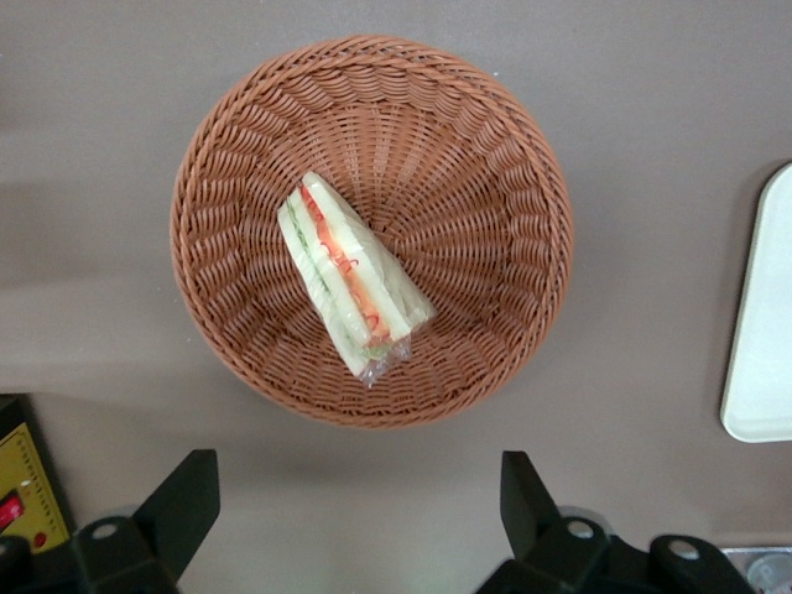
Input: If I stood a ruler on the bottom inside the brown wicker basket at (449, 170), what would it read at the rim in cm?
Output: around 4.5 cm
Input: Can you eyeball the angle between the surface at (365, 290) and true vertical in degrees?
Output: around 46 deg
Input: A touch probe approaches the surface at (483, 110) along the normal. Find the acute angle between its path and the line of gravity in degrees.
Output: around 66 deg
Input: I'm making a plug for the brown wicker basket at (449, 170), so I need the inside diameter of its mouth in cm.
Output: around 27.3 cm
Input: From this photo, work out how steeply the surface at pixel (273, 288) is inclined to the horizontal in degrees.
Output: around 6 deg
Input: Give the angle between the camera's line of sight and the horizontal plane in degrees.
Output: around 69 deg
